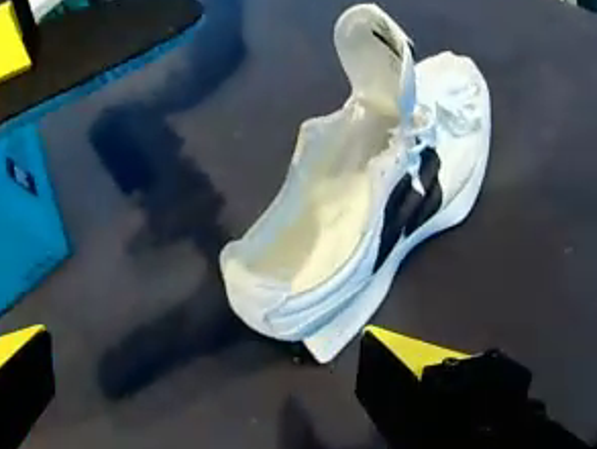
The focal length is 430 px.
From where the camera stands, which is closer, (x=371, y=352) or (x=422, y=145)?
(x=371, y=352)

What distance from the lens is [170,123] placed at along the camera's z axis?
52.5cm

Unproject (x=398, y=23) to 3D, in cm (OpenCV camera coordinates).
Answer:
(13.0, -23.4, 47.1)

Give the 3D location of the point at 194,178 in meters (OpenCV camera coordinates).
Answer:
(-0.113, -0.050, 0.461)

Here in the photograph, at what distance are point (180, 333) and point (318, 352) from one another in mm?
134

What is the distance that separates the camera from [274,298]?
25.3 centimetres

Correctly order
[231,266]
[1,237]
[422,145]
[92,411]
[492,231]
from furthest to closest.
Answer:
[1,237], [92,411], [492,231], [422,145], [231,266]

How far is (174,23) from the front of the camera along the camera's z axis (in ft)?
0.483

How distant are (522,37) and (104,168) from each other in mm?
542

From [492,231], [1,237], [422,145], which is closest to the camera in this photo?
[422,145]

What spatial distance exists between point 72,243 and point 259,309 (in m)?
0.333

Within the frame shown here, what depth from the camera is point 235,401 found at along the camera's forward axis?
0.326 meters

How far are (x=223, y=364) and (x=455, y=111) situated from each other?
0.272 metres

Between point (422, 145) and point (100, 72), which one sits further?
point (422, 145)

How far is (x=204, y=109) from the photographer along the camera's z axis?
51.3 cm

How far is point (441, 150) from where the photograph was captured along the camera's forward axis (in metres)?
0.311

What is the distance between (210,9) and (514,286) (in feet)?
2.008

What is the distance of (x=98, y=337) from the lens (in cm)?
39.6

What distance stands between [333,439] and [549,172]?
272 millimetres

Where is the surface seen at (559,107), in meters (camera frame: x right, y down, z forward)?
(0.256, -0.099, 0.348)

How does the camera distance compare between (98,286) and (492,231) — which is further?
(98,286)

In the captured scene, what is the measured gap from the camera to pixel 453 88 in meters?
0.316

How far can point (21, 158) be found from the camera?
1.650 feet
